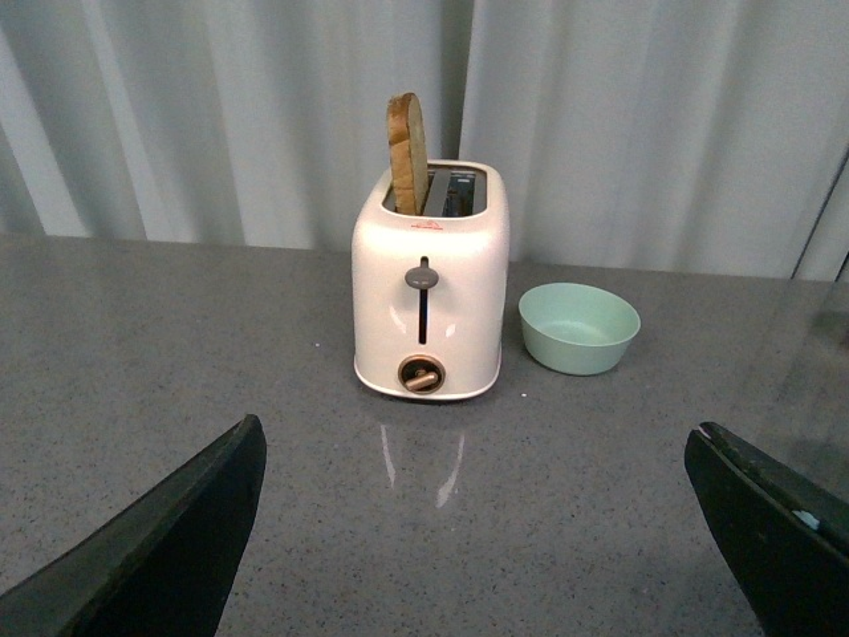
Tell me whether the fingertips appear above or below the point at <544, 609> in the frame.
The fingertips appear above the point at <544, 609> in the frame.
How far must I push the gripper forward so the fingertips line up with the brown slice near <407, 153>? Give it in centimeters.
36.7 cm or so.
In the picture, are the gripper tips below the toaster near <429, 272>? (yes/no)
Yes.
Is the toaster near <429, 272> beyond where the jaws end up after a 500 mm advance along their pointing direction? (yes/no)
no
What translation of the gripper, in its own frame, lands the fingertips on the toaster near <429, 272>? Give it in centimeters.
It's 0.5 cm to the left, 8.7 cm down and 26.9 cm forward in the gripper's frame.
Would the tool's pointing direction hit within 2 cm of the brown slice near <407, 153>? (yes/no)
no
